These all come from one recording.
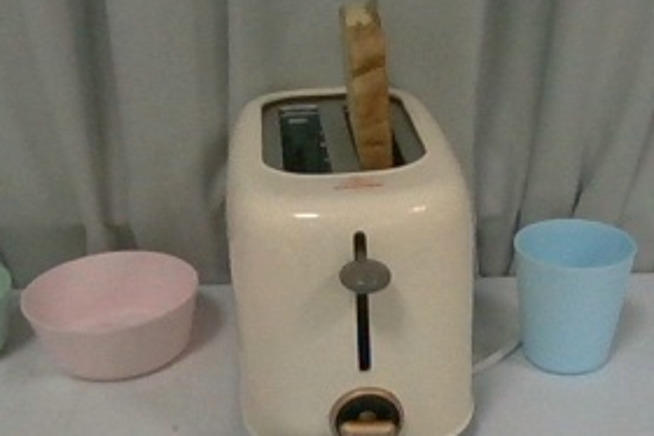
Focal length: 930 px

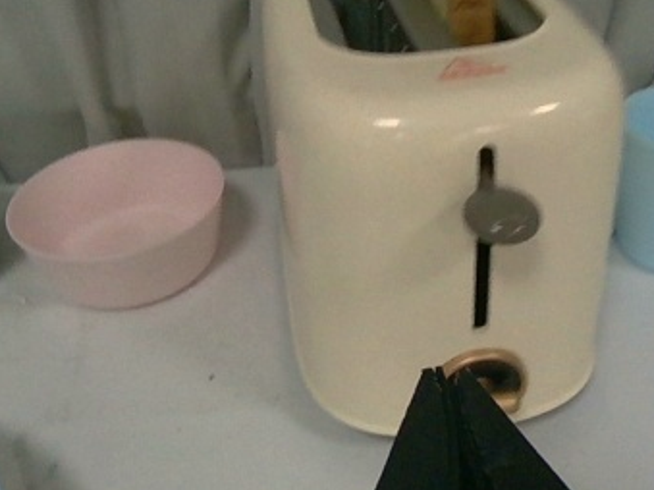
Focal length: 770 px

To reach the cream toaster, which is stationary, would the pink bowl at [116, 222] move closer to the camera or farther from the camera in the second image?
closer
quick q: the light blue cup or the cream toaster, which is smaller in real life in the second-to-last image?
the light blue cup
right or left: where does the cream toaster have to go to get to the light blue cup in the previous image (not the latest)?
right
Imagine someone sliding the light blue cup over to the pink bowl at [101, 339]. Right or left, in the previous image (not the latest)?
left
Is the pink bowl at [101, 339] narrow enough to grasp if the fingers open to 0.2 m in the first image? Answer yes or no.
yes
